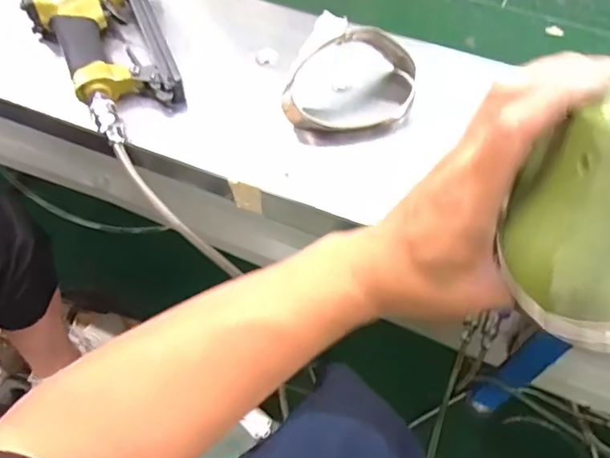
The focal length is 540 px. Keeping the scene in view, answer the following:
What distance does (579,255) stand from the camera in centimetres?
20.9

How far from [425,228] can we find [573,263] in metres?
0.08

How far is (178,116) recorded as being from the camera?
1.852 feet

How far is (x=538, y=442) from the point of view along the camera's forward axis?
1037 mm

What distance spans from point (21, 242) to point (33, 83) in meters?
0.32

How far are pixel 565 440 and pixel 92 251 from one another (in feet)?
3.51

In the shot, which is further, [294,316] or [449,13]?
[449,13]

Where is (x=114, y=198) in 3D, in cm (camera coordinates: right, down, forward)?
(-37.4, -6.1, 105.4)

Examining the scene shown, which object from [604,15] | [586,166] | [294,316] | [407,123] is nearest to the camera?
[586,166]

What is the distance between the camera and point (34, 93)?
0.89 m

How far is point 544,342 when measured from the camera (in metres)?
0.81

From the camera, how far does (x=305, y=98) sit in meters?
0.54

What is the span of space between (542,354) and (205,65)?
648 mm

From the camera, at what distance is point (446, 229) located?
263 mm

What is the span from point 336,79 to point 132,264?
0.94 m

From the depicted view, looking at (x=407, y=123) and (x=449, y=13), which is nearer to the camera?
(x=407, y=123)

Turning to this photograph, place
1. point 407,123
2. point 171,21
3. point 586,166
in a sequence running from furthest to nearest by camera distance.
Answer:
point 171,21
point 407,123
point 586,166

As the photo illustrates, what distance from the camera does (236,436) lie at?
3.231ft

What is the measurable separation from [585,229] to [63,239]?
3.820 ft

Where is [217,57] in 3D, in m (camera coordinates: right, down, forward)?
(-0.097, -0.190, 0.595)

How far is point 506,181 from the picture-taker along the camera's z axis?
249 millimetres

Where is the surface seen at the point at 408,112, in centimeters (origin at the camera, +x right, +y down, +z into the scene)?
(10.5, -11.9, 54.9)
